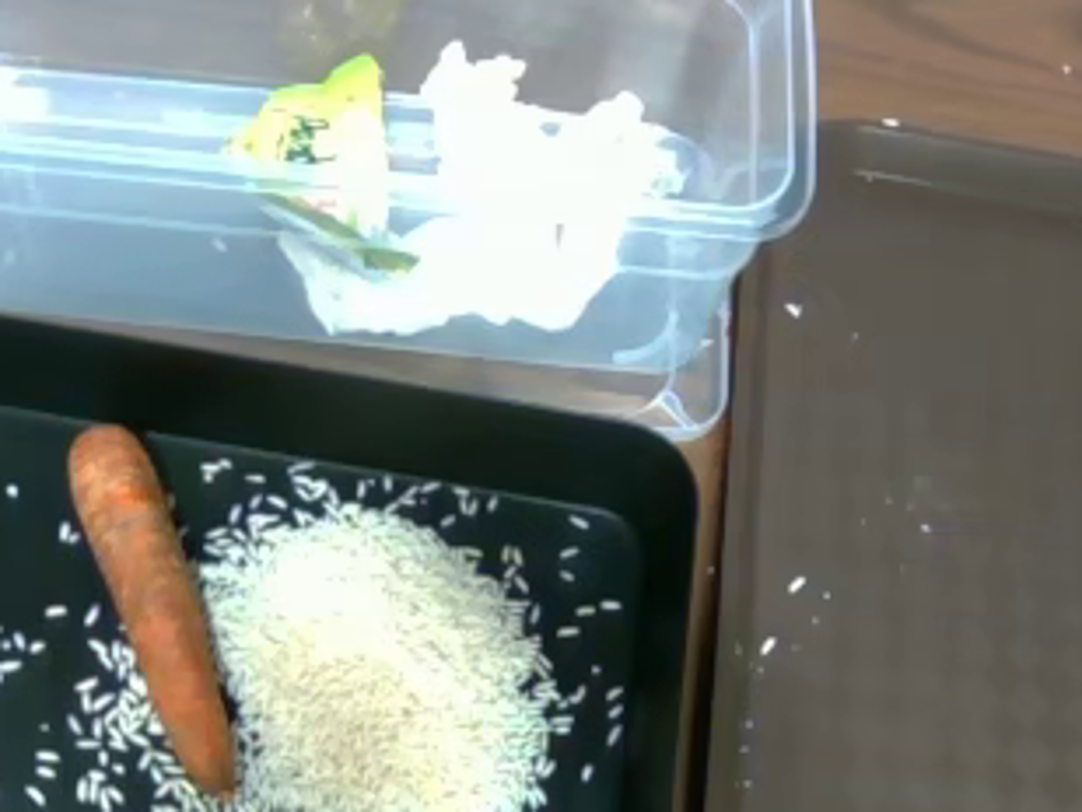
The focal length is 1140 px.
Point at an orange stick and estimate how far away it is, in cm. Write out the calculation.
Location: (113, 474)
Endpoints: (94, 428), (220, 791)
Size in pixels = √((220 - 94)² + (791 - 428)²) = 384 px
True size ≈ 12.0 cm
Distance from the camera = focal length · true size / size in pixels = 1140 · 12.0 / 384 = 35.6 cm
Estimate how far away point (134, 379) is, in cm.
36.4
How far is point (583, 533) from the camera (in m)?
0.379
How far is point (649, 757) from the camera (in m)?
0.337
